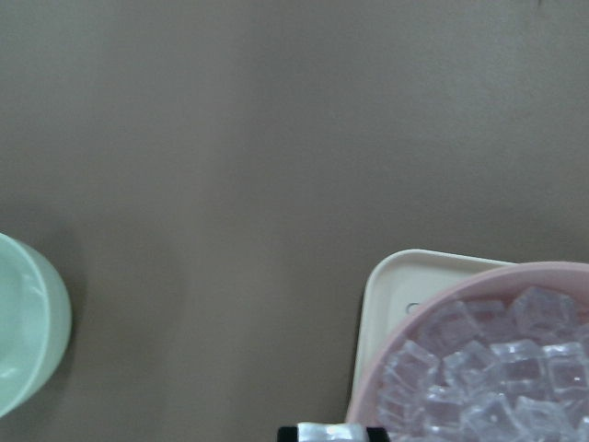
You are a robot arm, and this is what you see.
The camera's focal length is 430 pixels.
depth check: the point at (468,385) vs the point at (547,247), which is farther point at (547,247)
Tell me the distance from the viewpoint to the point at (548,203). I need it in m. 0.296
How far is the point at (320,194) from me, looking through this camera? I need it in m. 0.324
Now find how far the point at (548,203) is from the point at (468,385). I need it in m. 0.146
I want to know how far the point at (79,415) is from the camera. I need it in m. 0.328
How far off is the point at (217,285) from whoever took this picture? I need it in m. 0.326
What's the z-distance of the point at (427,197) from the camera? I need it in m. 0.311
